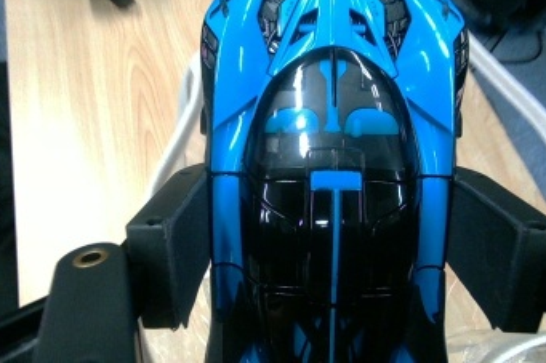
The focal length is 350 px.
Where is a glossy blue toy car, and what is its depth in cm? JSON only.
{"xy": [335, 55], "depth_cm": 7.6}
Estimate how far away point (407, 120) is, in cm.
7.7
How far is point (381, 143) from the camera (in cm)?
7.5
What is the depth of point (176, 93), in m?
0.401
